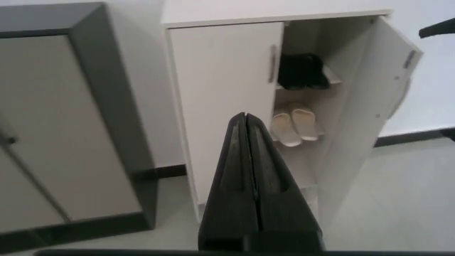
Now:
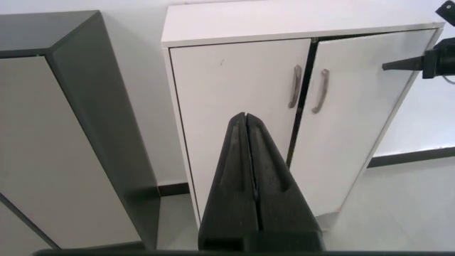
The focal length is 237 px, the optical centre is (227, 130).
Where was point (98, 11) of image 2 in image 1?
[103, 3]
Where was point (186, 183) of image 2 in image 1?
[183, 165]
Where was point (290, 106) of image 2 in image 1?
[269, 81]
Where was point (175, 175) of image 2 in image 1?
[173, 157]
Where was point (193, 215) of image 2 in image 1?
[188, 194]
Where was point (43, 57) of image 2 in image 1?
[66, 36]
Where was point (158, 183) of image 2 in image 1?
[156, 165]
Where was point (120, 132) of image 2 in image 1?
[123, 111]
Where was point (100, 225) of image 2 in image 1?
[106, 196]
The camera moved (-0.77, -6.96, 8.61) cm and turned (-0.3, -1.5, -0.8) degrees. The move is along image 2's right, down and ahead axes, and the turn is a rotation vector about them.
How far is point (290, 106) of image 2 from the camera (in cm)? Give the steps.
In image 1: (269, 81)
Lens distortion: small
Corrected for the turn = (269, 81) rotated by (0.3, 1.5, 0.8) degrees = (276, 80)
Parallax in y = 80 - 106 = -26 px
Pixels from centre = 80 - 130 = -50 px
Depth = (focal length × move down - pixels from centre × move ahead) / parallax = (237 × (-6.96) - (-50) × 8.61) / (-26) = (-1649.52 - (-430.5)) / (-26) = -1219.02 / (-26) = 46.9 cm
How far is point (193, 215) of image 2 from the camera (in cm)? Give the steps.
In image 1: (188, 194)
Lens distortion: small
Corrected for the turn = (188, 194) rotated by (0.3, 1.5, 0.8) degrees = (194, 192)
Parallax in y = 192 - 215 = -23 px
Pixels from centre = 192 - 130 = 62 px
Depth = (focal length × move down - pixels from centre × move ahead) / parallax = (237 × (-6.96) - 62 × 8.61) / (-23) = (-1649.52 - 533.82) / (-23) = -2183.34 / (-23) = 94.9 cm
